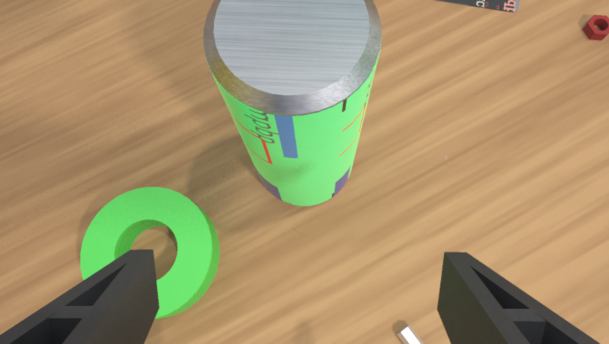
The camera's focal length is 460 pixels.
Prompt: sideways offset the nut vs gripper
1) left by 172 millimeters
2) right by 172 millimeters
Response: 2)

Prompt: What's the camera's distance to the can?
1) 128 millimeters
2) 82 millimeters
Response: 1)

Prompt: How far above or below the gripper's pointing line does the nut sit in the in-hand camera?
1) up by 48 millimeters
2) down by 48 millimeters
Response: 1)

